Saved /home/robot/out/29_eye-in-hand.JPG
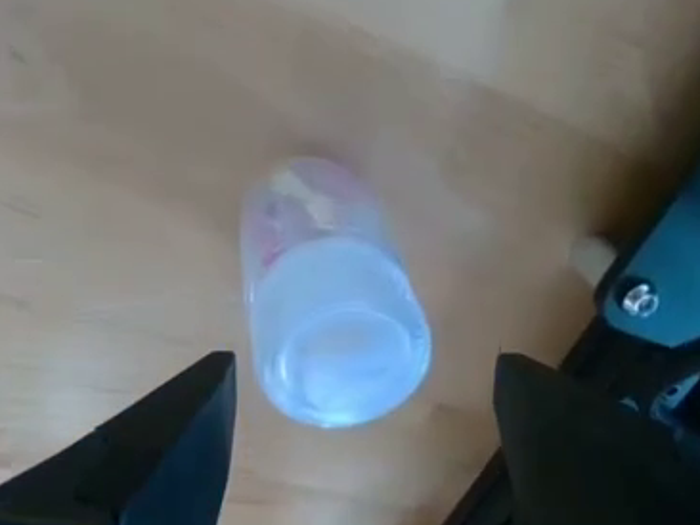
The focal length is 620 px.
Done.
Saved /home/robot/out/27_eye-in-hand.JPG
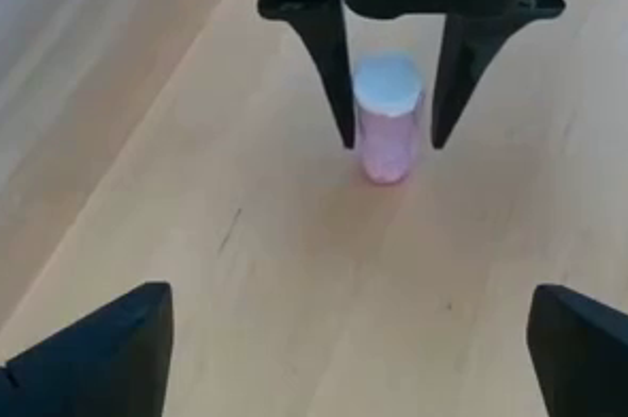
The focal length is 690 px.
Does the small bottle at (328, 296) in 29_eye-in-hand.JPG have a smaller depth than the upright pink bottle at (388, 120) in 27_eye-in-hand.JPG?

yes

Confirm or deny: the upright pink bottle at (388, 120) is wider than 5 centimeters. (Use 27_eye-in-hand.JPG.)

no

